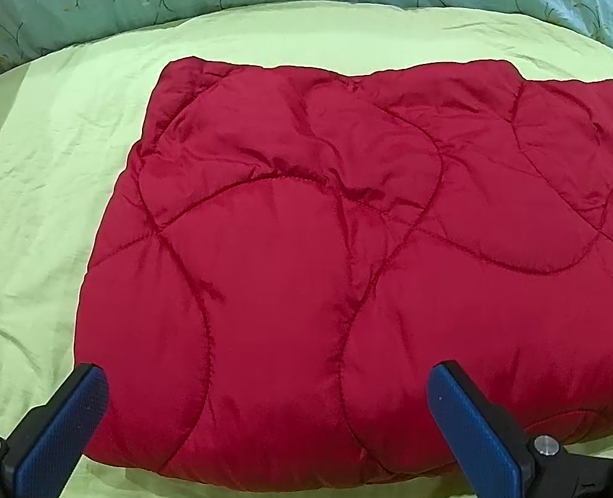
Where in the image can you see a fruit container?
This photo doesn't show any fruit container.
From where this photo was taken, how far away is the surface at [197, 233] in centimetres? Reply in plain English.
From the look of it, the surface at [197, 233] is 19.2 cm from the camera.
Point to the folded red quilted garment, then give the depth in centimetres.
[383, 271], 17.7 cm
